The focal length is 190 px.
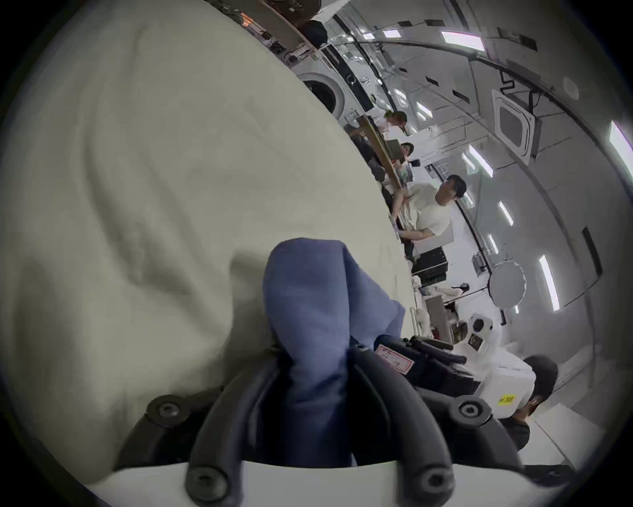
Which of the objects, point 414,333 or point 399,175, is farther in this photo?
point 399,175

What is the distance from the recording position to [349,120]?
45.46 inches

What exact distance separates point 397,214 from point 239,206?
1.597 m

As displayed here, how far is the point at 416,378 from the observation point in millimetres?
143

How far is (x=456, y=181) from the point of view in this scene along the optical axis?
117.3 centimetres

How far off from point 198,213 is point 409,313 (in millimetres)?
597

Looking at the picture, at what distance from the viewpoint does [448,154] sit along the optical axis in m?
5.241

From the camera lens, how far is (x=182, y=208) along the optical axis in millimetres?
72

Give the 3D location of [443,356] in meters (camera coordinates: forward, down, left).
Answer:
(0.138, 0.099, -0.122)

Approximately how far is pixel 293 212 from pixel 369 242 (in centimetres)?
22.4

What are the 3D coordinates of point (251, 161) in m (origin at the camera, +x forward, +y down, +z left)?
(0.126, -0.070, 0.050)

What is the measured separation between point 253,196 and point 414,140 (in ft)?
24.251

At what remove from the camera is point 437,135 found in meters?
4.733

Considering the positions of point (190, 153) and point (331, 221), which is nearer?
point (190, 153)

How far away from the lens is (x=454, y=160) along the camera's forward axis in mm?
5565

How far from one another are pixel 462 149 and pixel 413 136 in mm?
1996

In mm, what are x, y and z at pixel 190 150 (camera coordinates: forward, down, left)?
(81, -59, 72)

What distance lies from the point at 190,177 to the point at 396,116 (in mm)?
2653

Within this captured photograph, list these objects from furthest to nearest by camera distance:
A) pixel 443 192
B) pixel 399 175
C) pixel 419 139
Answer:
pixel 419 139, pixel 399 175, pixel 443 192

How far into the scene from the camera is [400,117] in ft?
5.959

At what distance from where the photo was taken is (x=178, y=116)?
74 mm

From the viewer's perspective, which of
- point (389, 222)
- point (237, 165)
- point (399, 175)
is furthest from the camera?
point (399, 175)

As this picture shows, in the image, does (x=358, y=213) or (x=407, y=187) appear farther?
(x=407, y=187)
